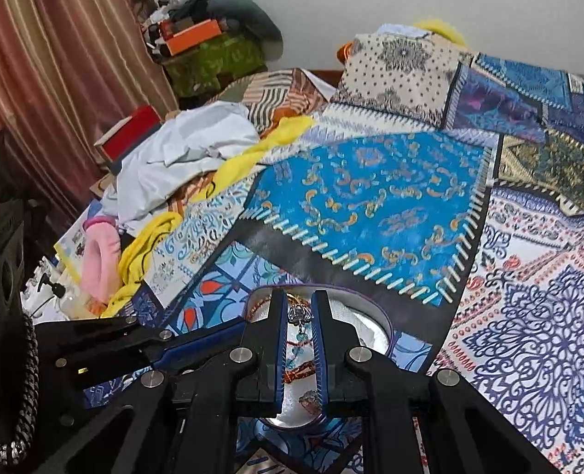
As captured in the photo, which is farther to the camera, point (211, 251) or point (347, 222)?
point (211, 251)

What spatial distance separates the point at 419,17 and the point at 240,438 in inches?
59.04

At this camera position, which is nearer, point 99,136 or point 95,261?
point 95,261

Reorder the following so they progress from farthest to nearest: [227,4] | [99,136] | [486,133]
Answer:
[99,136], [227,4], [486,133]

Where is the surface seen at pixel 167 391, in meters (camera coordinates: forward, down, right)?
(0.063, 0.042, -0.034)

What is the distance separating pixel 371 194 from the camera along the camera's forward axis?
10.37 inches

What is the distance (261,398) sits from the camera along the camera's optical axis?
0.07 metres

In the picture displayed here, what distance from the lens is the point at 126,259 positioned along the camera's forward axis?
515 millimetres

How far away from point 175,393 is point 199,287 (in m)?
0.18

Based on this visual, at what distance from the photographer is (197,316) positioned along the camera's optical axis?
22.7 centimetres

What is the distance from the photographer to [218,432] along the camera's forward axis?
5.2cm

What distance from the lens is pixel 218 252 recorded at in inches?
10.36

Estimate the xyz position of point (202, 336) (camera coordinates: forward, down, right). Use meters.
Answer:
(0.135, 0.051, -0.046)

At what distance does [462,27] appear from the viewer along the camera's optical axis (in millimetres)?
833

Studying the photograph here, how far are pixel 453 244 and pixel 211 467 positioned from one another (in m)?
0.23

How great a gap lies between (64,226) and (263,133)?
1.42 m

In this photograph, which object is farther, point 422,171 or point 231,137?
point 231,137

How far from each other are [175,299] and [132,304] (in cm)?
11.9

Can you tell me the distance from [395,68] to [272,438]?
1.873ft

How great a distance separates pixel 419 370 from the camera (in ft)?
0.51

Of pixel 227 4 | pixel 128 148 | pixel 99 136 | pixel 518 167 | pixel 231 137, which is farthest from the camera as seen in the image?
pixel 99 136

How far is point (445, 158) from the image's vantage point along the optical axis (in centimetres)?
29.6

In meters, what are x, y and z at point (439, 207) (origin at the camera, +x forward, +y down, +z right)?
(0.231, -0.026, 0.133)
